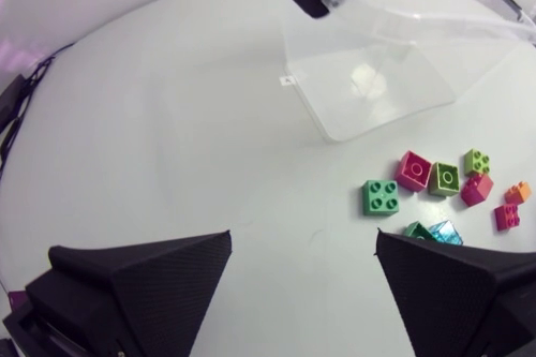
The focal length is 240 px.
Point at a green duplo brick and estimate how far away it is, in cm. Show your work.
Pixel: (381, 197)
Endpoints: (380, 180), (380, 214)
Apparent size = 214 - 180 = 34 px
True size ~ 3.4 cm
Depth = focal length * true size / apparent size = 240 * 3.4 / 34 = 24.0 cm
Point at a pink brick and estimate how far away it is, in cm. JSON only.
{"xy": [476, 191], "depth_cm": 22.5}
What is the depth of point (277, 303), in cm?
20.2
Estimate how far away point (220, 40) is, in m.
0.317
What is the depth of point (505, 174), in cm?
26.9
